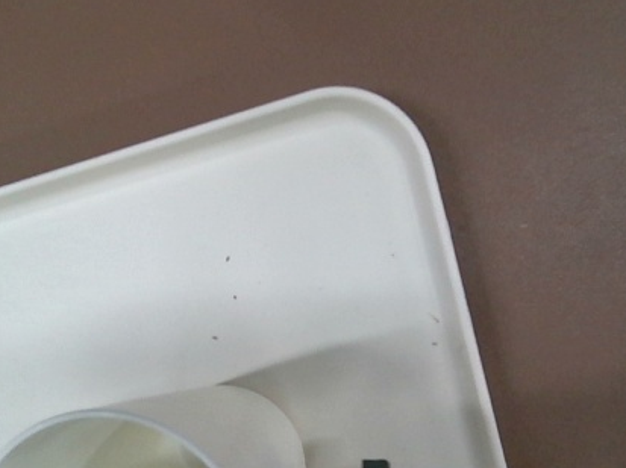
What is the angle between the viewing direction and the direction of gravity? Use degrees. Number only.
13
